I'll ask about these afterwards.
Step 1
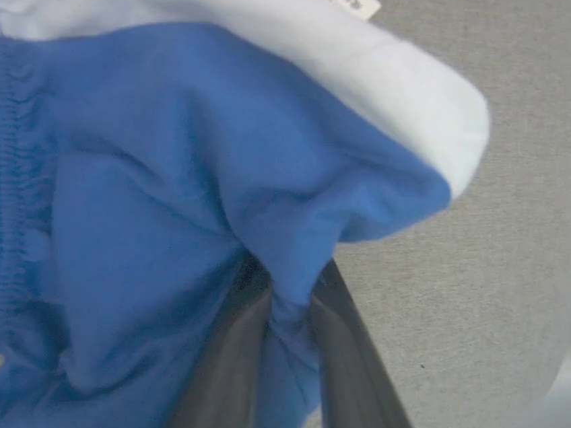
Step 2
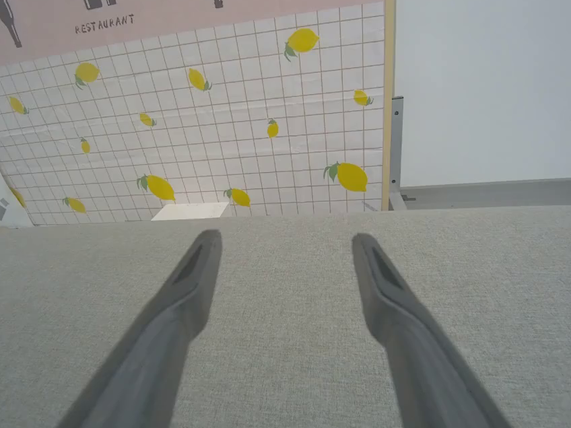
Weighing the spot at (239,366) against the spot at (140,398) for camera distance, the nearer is the spot at (140,398).
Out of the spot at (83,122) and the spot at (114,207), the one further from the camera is the spot at (114,207).
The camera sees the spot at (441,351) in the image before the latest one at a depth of 0.178 metres.
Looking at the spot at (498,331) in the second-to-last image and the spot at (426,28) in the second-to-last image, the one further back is the spot at (498,331) in the second-to-last image.
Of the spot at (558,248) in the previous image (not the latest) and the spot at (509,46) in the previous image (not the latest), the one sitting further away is the spot at (558,248) in the previous image (not the latest).
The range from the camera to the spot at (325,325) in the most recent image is 0.267 metres.
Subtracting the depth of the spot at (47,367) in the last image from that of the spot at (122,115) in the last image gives 0.657 metres.
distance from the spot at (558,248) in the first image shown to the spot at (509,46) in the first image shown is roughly 0.115 metres
